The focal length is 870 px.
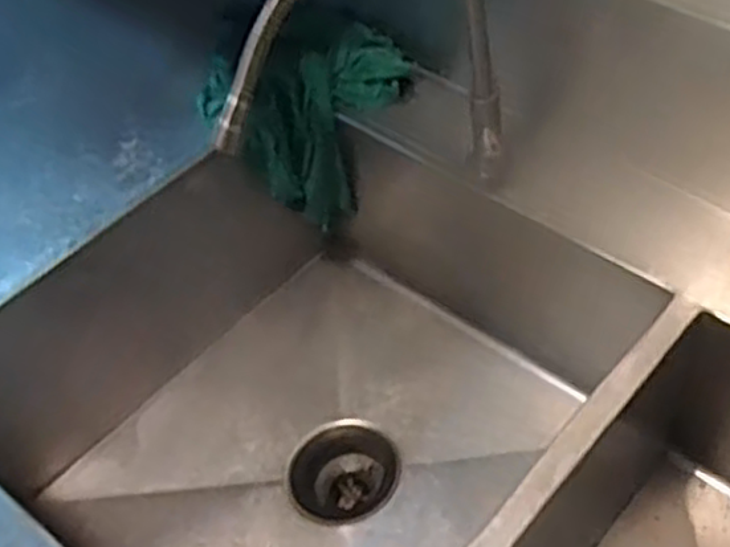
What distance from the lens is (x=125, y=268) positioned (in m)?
0.848

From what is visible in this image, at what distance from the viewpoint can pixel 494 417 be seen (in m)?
0.884

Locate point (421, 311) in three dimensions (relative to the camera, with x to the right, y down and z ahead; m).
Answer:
(0.068, 0.045, 1.017)

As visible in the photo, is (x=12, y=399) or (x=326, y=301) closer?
(x=12, y=399)

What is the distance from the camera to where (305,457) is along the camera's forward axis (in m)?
0.903

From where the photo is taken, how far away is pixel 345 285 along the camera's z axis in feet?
3.413

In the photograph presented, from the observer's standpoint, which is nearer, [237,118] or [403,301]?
[237,118]

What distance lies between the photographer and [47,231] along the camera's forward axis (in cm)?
83.1

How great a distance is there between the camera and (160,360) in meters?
0.941

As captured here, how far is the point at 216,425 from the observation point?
0.925m

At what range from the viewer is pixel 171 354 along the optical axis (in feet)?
3.111

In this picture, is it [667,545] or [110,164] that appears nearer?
[667,545]

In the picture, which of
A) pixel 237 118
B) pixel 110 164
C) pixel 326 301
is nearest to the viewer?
pixel 237 118

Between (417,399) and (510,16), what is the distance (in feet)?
1.288

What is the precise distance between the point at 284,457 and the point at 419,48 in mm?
443

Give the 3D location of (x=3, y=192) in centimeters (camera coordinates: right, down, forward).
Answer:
(-32.4, -7.1, 86.9)

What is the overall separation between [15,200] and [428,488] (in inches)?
18.25

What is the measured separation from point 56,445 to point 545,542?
48.4cm

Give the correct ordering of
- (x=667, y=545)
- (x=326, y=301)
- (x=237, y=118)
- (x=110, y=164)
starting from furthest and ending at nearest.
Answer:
(x=326, y=301)
(x=110, y=164)
(x=667, y=545)
(x=237, y=118)

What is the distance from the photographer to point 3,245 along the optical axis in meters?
0.829

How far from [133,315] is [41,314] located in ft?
0.298

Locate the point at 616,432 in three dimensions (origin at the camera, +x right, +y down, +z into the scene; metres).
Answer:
(0.218, 0.138, 0.728)

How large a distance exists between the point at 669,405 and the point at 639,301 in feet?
0.357
